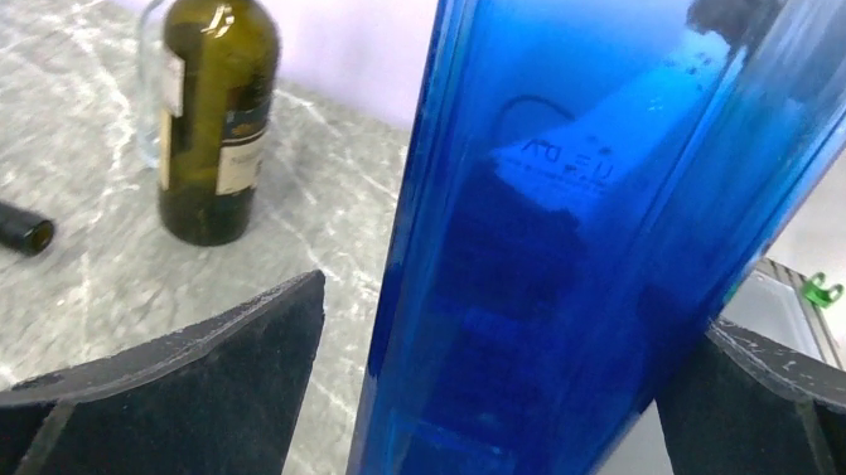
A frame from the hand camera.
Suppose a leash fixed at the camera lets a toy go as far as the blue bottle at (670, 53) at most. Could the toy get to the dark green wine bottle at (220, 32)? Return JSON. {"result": "no"}
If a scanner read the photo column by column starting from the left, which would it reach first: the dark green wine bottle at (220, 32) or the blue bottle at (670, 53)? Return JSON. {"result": "the dark green wine bottle"}
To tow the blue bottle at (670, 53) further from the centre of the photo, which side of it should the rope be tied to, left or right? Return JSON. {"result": "right"}
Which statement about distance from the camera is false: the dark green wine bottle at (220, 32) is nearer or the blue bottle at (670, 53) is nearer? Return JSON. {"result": "the dark green wine bottle is nearer"}
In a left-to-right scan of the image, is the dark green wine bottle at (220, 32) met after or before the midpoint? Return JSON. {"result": "before"}
